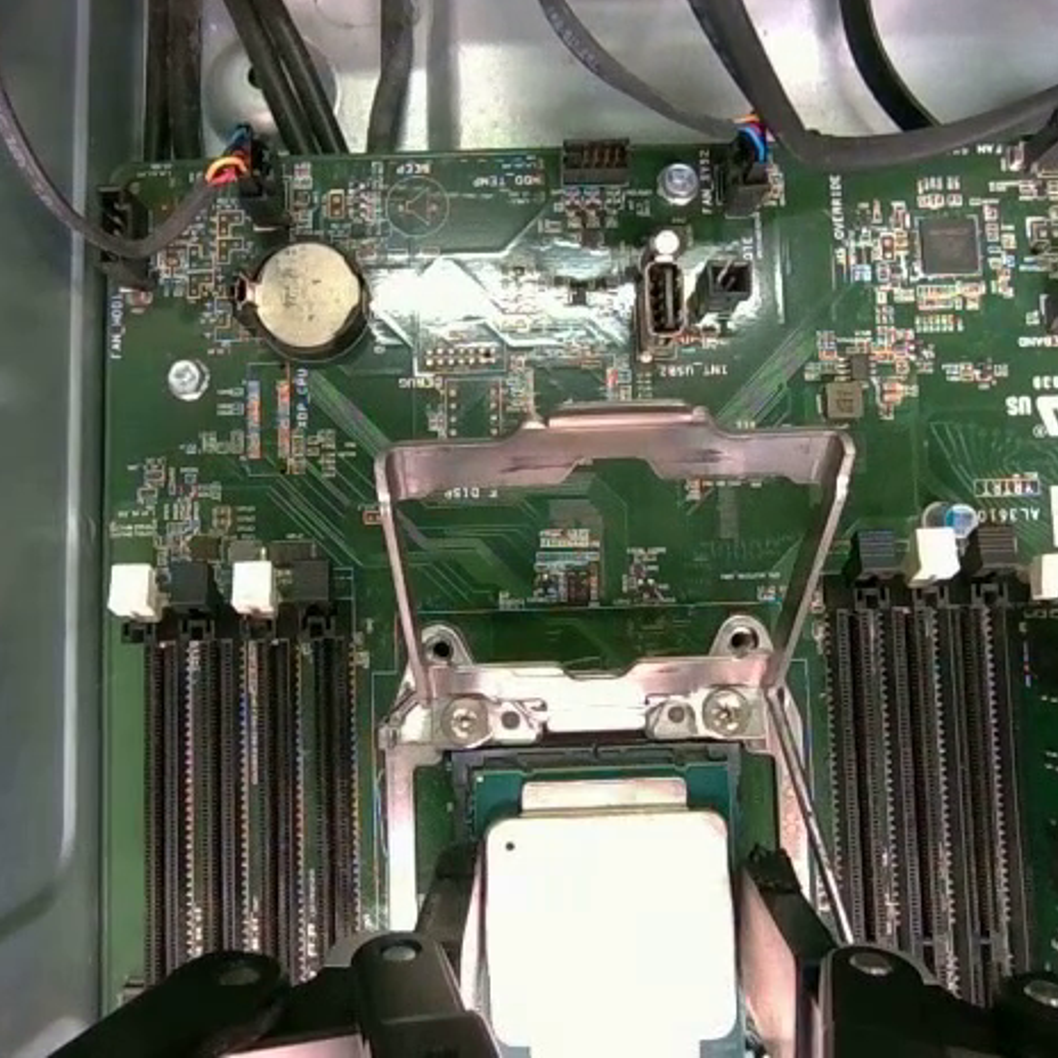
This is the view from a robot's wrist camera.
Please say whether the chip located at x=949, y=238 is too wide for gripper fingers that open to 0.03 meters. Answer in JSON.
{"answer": false}

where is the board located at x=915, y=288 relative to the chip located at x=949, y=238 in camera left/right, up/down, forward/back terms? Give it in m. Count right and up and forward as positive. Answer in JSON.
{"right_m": -0.007, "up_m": -0.010, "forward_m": 0.000}

